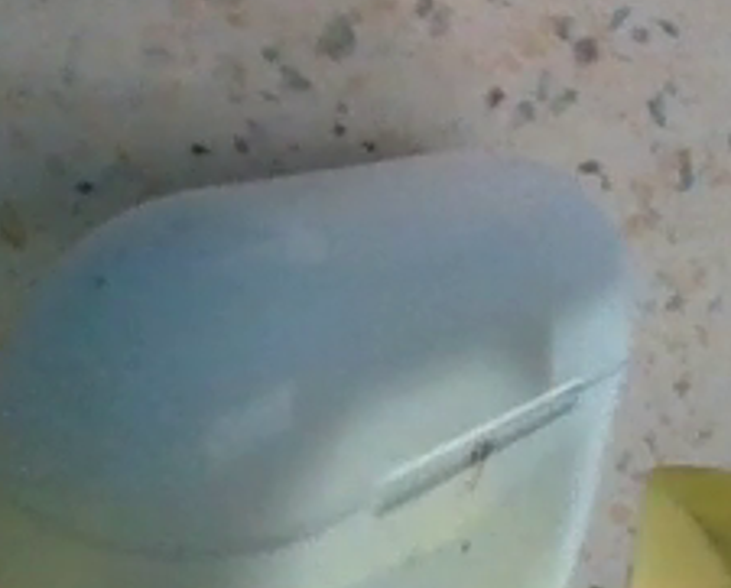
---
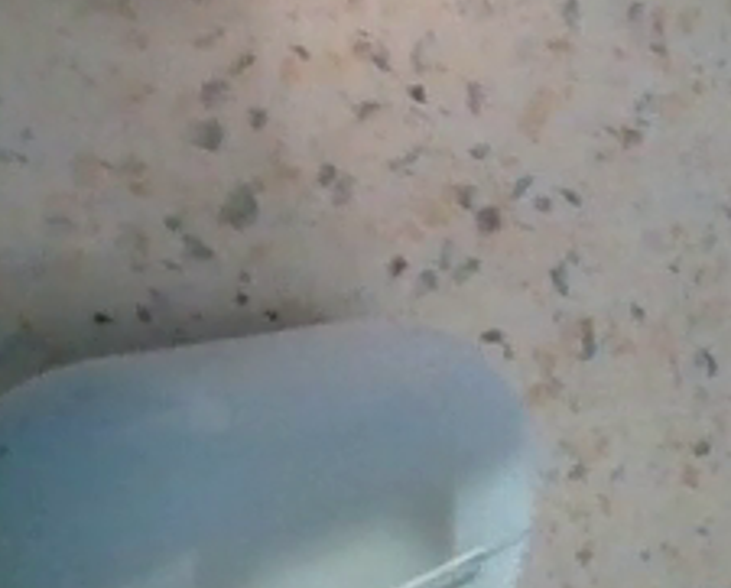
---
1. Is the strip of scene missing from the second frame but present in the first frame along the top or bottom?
bottom
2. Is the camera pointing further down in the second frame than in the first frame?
no
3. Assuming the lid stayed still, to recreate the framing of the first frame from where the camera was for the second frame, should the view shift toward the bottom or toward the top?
toward the bottom
